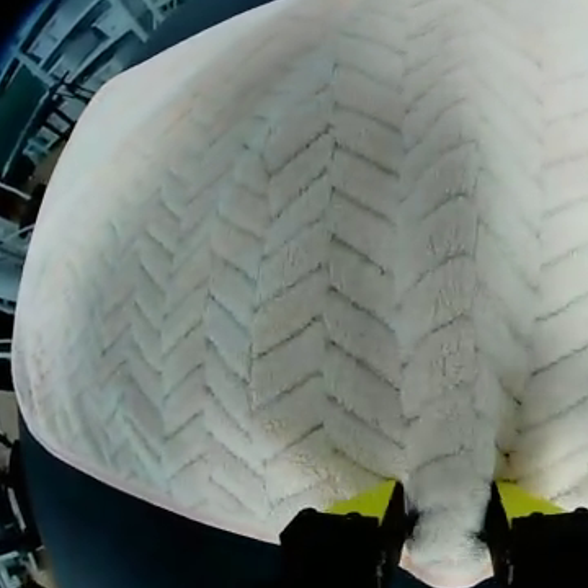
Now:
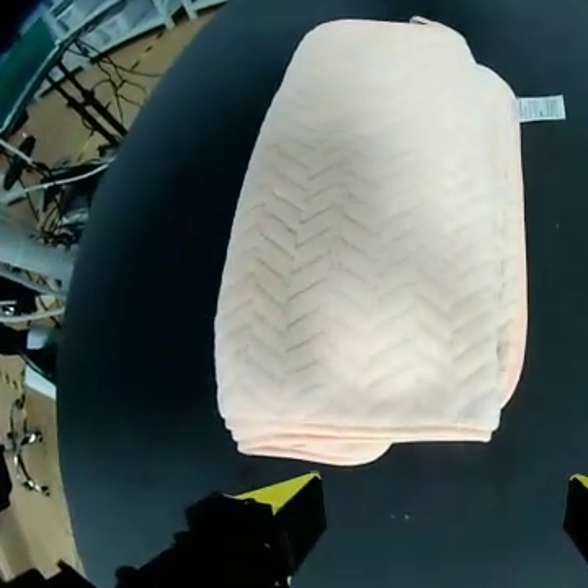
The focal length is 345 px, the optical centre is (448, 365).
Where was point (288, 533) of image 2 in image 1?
on the gripper
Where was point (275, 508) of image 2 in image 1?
on the gripper
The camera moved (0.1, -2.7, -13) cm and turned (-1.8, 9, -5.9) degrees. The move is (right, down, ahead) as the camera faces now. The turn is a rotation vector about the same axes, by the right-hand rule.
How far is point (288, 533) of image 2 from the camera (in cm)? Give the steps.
Same point in image 1: it moves with the camera, so can't triangulate
Depth: about 7.6 cm
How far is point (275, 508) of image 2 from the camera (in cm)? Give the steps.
Same point in image 1: it moves with the camera, so can't triangulate
Depth: about 7.4 cm
